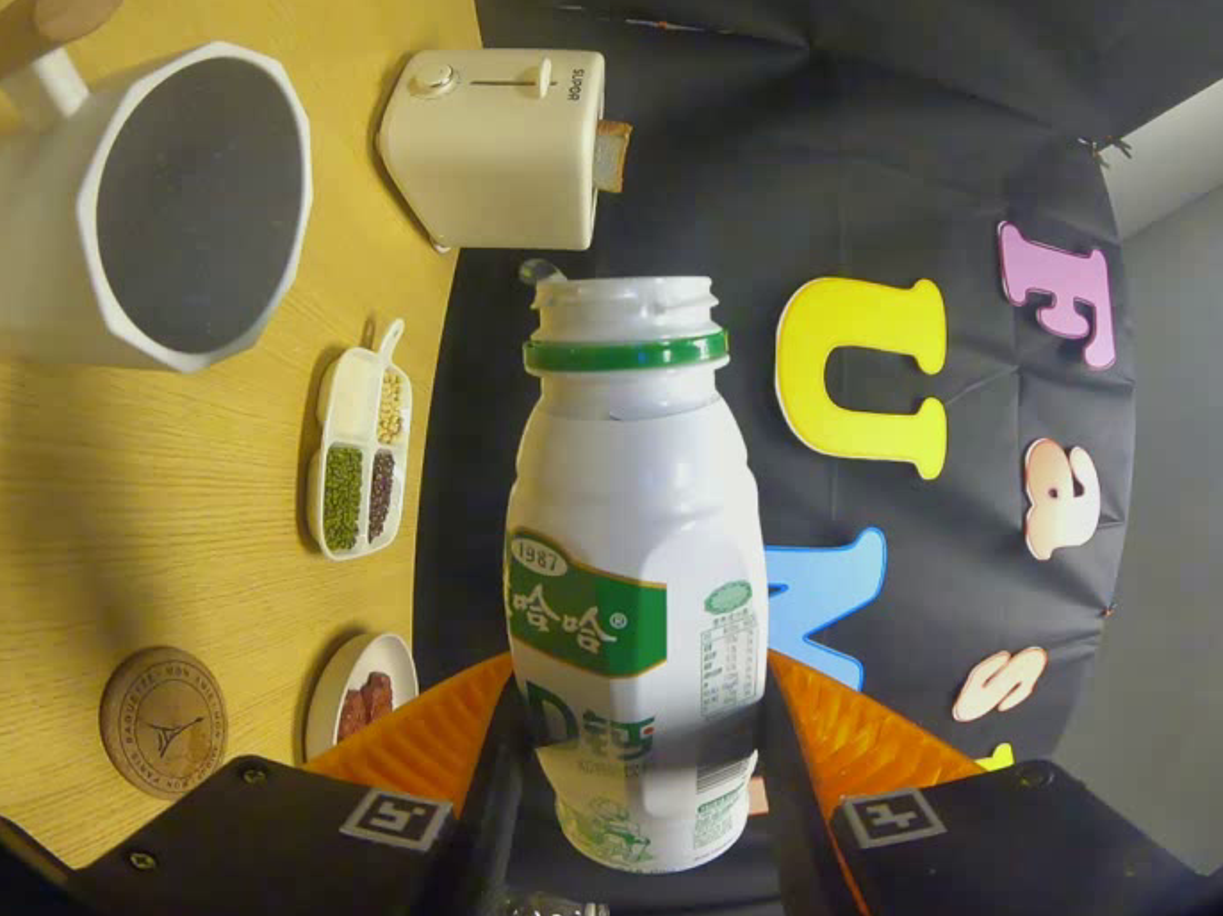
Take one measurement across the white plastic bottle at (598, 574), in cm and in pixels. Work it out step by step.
Physical size ≈ 5.1 cm
Endpoints: (505, 574), (763, 574)
Apparent size = 763 − 505 = 258 px
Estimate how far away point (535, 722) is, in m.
0.120
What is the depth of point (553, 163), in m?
0.515
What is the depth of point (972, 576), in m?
0.886
